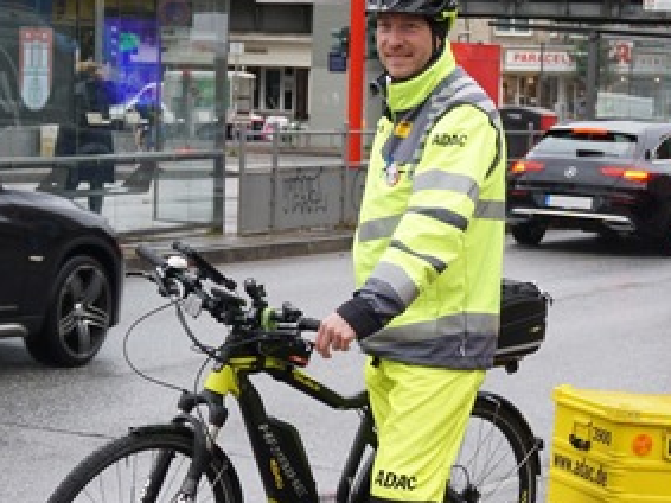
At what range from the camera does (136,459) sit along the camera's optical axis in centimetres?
582

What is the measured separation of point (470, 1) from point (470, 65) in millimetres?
26584

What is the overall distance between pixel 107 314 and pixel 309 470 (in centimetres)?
715

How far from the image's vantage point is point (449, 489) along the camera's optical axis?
253 inches

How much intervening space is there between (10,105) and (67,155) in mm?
727

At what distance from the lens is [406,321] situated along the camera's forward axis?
577 cm

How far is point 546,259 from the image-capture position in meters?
23.2

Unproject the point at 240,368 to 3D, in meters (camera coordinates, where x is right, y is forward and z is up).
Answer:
(-0.24, 5.92, -0.30)

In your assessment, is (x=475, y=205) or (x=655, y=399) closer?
(x=475, y=205)

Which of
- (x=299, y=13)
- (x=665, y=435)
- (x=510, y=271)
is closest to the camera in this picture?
(x=665, y=435)

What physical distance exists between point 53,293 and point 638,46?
27.5m

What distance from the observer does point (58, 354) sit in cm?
1271

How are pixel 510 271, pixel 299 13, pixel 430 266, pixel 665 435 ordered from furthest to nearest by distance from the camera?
pixel 299 13 → pixel 510 271 → pixel 665 435 → pixel 430 266

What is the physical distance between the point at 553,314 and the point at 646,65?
74.6ft

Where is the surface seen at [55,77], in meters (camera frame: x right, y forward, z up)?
(-2.50, 20.48, 1.56)

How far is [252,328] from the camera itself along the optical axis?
19.1 ft

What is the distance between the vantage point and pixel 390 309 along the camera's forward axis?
5562mm

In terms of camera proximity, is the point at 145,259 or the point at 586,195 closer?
the point at 145,259

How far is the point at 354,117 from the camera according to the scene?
88.0 feet

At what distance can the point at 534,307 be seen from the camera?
6606 millimetres

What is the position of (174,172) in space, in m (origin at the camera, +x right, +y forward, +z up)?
(-1.51, 21.48, 0.74)

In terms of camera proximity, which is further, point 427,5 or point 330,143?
point 330,143

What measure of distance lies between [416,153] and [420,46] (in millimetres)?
270
